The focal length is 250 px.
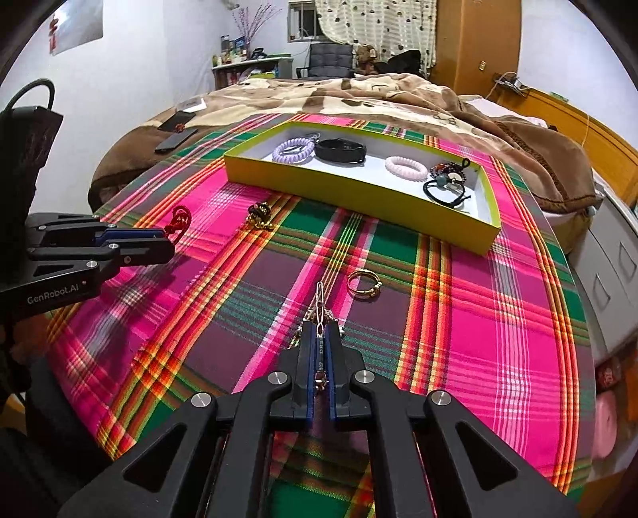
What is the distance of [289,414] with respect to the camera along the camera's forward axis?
64mm

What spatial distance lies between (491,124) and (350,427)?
3.803 feet

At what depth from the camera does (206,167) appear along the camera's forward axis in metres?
0.290

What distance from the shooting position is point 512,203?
0.829 feet

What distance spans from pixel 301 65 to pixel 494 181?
266.2 centimetres

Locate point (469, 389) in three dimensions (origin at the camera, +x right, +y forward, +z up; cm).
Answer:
(9.0, 11.1, -7.2)

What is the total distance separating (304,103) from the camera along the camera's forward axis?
743mm

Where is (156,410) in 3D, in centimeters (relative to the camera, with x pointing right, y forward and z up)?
(-9.1, 9.9, -8.1)

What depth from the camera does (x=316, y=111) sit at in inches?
27.14

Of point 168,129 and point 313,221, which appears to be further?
point 168,129

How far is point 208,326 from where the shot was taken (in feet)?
0.457

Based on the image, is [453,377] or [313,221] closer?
[453,377]

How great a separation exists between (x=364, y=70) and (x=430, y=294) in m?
2.618

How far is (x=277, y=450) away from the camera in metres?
0.093

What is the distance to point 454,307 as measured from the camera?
0.150m

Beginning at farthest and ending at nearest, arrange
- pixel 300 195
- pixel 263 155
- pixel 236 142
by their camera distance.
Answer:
pixel 236 142, pixel 263 155, pixel 300 195

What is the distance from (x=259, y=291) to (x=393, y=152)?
25.8cm

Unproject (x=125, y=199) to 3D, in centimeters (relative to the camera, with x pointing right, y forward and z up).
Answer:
(-26.2, 25.0, 9.4)

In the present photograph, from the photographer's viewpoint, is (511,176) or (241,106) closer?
(511,176)

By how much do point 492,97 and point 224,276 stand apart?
2.244 meters

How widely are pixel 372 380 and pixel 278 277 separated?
4.25 inches

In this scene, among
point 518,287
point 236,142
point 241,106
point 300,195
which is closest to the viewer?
point 518,287

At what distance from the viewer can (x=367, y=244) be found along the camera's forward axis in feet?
0.622
